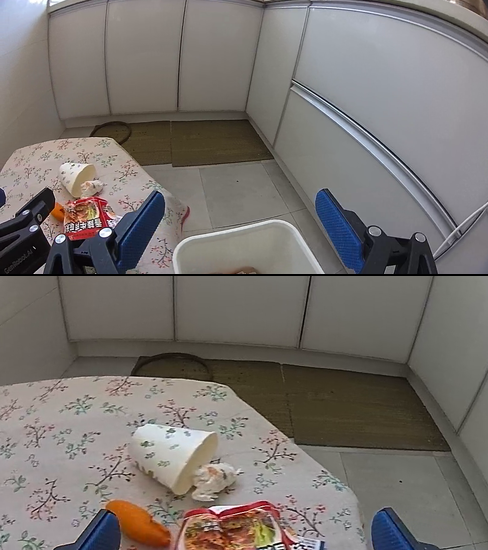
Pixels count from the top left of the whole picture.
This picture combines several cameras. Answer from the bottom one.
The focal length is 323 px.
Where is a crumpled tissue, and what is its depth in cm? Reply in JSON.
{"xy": [215, 479], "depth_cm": 32.6}
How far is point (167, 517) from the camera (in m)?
0.309
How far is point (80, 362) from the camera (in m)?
1.027
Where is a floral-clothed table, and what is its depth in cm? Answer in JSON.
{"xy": [3, 450], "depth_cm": 34.0}
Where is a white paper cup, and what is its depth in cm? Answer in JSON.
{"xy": [173, 456], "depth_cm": 32.3}
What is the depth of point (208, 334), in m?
0.981
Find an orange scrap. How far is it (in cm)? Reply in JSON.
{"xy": [139, 529], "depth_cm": 26.7}
